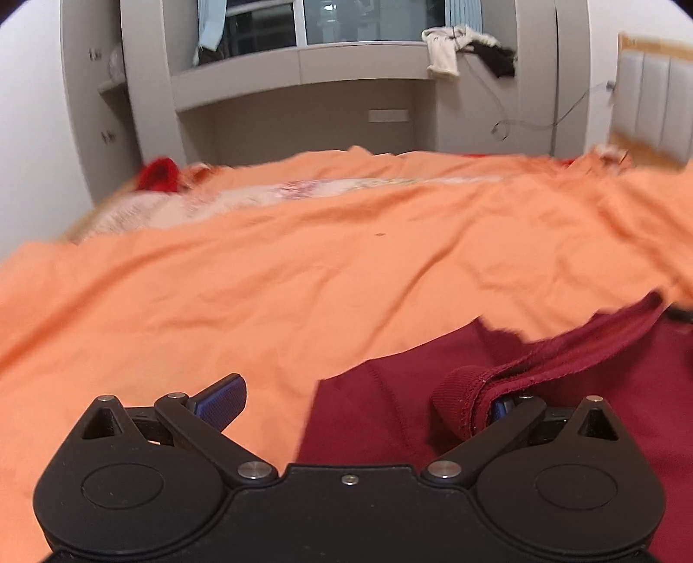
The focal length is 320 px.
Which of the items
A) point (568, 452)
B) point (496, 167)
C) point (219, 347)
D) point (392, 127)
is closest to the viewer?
point (568, 452)

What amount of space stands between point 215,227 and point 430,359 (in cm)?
37.2

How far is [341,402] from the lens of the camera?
0.682 ft

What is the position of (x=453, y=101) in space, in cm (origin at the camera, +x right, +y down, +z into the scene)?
(52.3, -100.3, 137.6)

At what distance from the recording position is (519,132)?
145.5cm

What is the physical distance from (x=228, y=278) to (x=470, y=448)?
334 millimetres

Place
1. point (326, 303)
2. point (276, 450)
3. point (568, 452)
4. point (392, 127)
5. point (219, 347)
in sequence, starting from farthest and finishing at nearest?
point (392, 127)
point (326, 303)
point (219, 347)
point (276, 450)
point (568, 452)

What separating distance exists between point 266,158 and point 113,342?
2029 mm

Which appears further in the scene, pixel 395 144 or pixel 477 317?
pixel 395 144

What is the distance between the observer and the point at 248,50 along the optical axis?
1681 mm

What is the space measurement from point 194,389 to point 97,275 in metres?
0.263

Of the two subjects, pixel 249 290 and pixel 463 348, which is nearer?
pixel 463 348

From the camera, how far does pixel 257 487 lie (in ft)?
0.183

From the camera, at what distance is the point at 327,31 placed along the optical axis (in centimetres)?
169.5

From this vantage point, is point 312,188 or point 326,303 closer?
point 326,303

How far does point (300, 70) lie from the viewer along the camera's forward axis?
128.1cm

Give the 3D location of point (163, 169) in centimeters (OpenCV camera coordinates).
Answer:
(-65.7, -44.5, 93.1)

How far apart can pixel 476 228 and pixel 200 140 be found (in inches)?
71.95

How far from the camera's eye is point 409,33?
173.2 cm

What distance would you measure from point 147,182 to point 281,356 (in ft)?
3.314

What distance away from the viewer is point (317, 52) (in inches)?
48.17

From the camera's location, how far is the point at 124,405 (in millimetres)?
211

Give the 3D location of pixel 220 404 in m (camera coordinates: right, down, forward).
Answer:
(-0.051, 0.042, 0.113)
